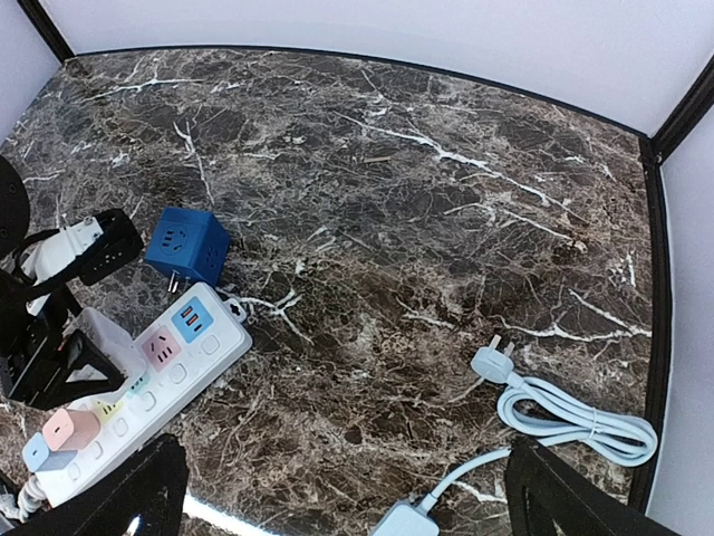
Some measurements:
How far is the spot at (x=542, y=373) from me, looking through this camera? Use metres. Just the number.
0.322
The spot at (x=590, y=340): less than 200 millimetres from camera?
No.
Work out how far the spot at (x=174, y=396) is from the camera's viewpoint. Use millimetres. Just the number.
308
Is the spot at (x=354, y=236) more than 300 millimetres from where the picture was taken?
Yes.
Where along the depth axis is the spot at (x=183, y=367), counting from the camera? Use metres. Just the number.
0.317
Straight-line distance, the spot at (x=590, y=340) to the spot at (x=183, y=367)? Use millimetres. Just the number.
394
